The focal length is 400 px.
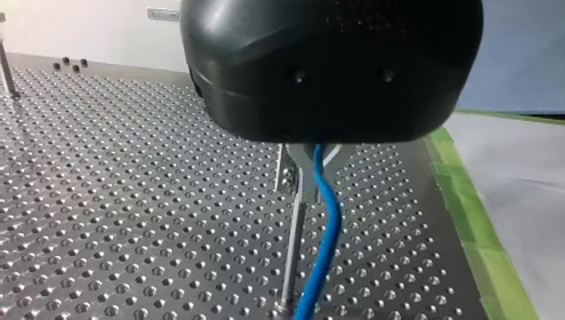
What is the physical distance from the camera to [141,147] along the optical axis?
465 millimetres

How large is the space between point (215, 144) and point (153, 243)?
0.176 m

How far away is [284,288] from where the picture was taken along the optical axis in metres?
0.287

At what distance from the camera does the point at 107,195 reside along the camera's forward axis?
0.385m

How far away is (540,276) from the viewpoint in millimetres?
356

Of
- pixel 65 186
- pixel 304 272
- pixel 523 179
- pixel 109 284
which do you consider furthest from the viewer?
pixel 523 179

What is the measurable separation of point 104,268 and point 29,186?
13.9 cm

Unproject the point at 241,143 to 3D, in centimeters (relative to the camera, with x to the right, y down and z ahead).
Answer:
(-5.6, -3.6, 49.6)

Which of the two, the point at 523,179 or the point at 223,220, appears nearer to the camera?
the point at 223,220

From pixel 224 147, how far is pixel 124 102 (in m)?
0.179

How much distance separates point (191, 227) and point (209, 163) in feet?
0.360

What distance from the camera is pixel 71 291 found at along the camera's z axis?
0.290m

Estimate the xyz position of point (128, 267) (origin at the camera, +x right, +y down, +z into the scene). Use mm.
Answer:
(-123, 74, 316)

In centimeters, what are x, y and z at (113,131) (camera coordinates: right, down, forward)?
(-20.9, -5.0, 49.0)

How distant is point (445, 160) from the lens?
51.3cm

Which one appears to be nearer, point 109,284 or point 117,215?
point 109,284

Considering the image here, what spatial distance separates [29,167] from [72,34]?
84.7 centimetres

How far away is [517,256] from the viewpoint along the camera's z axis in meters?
0.376

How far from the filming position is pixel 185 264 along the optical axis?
323mm

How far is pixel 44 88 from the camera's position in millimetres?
570

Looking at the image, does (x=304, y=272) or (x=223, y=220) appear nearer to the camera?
(x=304, y=272)

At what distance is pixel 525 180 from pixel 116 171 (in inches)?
18.88

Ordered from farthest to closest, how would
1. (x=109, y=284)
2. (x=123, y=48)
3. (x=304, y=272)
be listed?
(x=123, y=48), (x=304, y=272), (x=109, y=284)
